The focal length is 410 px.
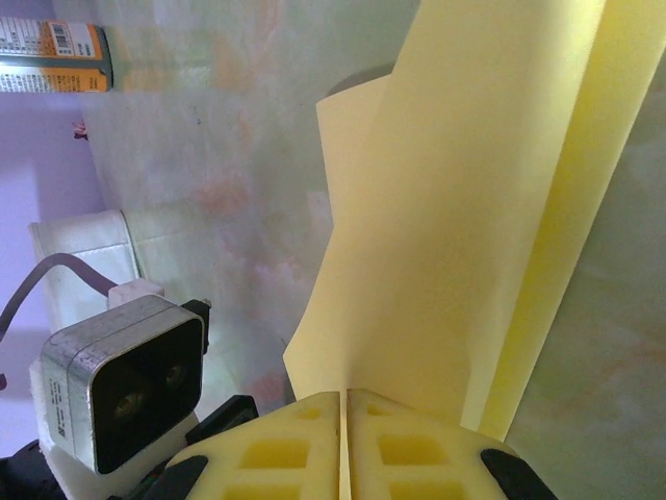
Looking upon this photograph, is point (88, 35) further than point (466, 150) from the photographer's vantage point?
Yes

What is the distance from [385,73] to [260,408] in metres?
0.186

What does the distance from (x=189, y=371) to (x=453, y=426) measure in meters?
0.101

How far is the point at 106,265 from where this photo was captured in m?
0.442

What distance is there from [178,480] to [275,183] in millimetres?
104

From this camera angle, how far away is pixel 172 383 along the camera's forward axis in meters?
0.136

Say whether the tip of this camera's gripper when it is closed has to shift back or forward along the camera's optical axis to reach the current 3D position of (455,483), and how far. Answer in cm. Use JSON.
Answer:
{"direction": "back", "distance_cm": 3.5}

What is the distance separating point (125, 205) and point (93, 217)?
5.1 centimetres

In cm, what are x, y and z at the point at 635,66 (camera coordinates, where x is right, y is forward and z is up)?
(4.0, 5.4, 2.5)

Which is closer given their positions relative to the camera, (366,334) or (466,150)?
(466,150)

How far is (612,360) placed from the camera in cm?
6.5

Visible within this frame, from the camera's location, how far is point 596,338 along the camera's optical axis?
66 mm

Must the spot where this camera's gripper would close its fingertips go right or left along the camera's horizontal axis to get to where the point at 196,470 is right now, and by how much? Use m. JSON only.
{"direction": "left", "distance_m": 0.023}

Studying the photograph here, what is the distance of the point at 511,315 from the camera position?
74 mm

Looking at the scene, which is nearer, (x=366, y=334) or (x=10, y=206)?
(x=366, y=334)

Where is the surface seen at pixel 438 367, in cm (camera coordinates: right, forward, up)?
(2.1, 8.5, -2.4)

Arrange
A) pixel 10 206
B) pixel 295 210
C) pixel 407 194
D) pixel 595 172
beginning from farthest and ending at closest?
pixel 10 206 → pixel 295 210 → pixel 407 194 → pixel 595 172

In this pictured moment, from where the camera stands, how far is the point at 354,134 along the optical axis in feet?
0.323

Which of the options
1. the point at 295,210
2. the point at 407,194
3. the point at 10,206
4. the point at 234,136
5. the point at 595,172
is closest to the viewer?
the point at 595,172

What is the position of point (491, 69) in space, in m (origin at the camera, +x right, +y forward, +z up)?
(0.024, 0.063, 0.028)

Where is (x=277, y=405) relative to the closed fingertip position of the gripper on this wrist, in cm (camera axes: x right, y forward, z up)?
(-3.0, 10.3, -3.9)

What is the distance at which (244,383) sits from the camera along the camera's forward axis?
0.233 m

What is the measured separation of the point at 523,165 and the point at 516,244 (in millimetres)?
13

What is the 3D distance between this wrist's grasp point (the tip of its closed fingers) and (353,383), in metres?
0.009

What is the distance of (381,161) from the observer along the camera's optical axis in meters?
0.085

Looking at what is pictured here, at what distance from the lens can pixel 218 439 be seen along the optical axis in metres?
0.070

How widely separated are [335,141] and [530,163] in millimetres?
56
